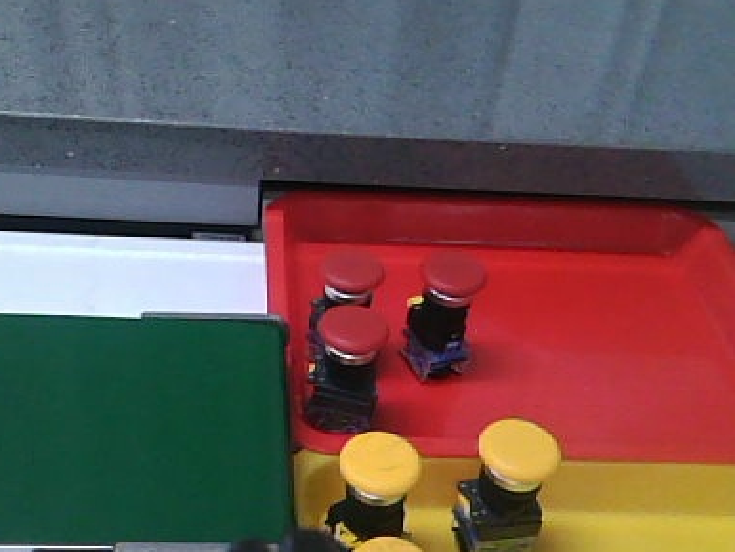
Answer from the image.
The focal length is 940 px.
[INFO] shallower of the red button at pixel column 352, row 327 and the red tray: the red button
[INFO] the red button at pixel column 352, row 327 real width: 0.04m
